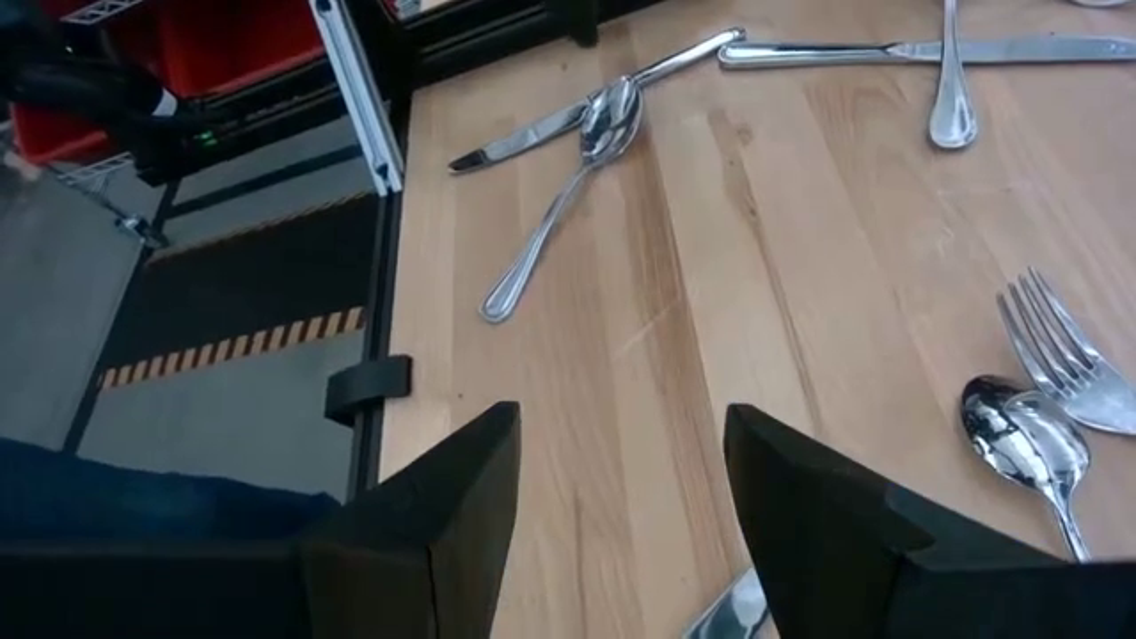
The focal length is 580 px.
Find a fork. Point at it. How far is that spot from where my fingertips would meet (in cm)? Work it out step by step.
Where the fingertips would meet: pixel (625, 419), depth ~ 10.9 cm
Fork: pixel (1065, 355), depth ~ 23.5 cm
Forward = object depth - fingertip depth = 23.5 - 10.9 = 12.6 cm
Right of the fingertips ~ 19.4 cm
Down from the fingertips ~ -0.4 cm
Total distance = sqrt(forward**2 + right**2 + down**2) = sqrt(12.6**2 + 19.4**2 + (-0.4)**2) = 23.1 cm
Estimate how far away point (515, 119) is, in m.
0.42
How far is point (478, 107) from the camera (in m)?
0.44
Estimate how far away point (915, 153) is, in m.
0.30
